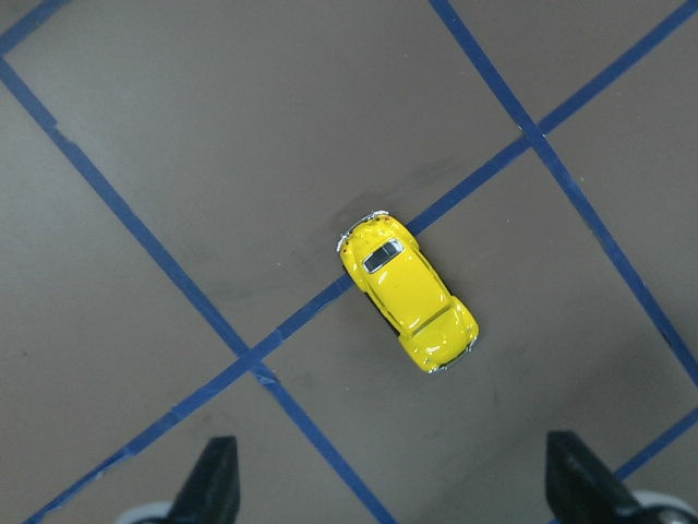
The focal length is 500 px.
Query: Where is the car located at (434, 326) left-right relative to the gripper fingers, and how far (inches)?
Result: Close to 1.5in to the right.
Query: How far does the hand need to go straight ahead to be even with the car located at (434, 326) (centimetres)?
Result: Around 15.4cm to go.
